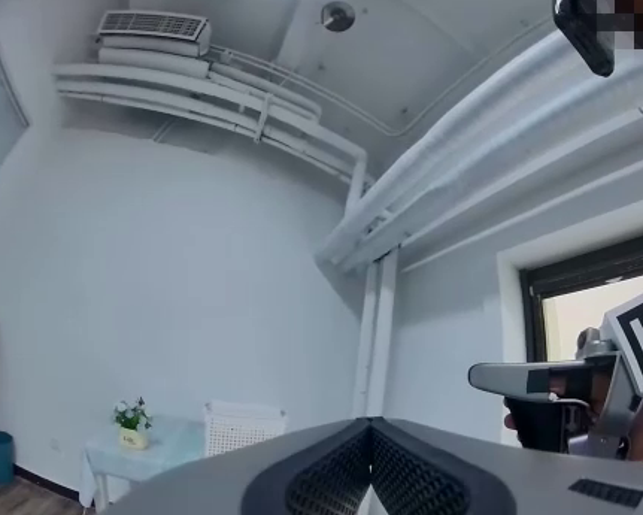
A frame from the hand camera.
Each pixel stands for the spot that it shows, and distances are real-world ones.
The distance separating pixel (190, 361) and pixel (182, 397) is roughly 223 millimeters.
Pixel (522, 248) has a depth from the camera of 784 millimeters.
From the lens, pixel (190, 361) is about 1234 millimeters away.
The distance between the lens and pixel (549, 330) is 720 millimeters.
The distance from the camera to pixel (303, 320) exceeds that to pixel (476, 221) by 531 millimeters.
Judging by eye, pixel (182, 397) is 1128 millimeters from the camera.
